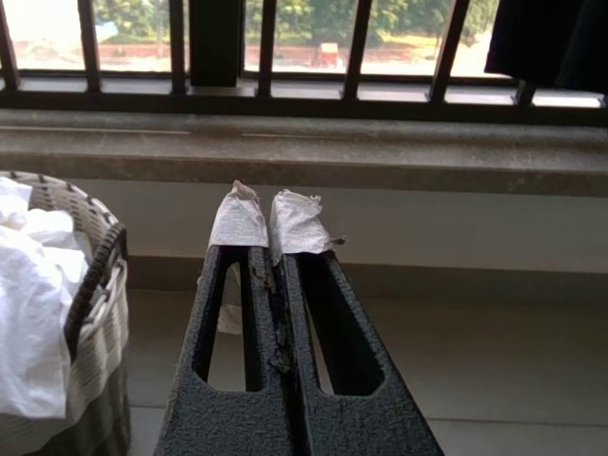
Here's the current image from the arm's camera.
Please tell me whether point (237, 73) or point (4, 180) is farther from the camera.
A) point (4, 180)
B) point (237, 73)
B)

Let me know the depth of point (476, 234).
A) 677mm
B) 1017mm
B)

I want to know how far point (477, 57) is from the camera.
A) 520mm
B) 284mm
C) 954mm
C)

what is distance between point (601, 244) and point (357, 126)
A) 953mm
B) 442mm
B)

